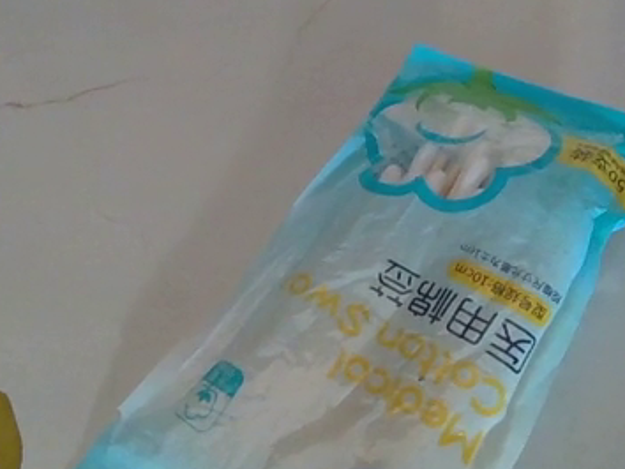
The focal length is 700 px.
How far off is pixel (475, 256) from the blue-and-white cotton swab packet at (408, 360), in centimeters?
~3.2 centimeters
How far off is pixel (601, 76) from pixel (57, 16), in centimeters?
~22.7 centimeters
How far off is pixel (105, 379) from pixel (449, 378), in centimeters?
~9.2 centimeters
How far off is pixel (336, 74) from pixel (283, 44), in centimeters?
~2.9 centimeters
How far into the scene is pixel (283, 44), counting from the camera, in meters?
~0.263 meters
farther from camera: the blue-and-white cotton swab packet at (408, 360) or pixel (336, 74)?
pixel (336, 74)
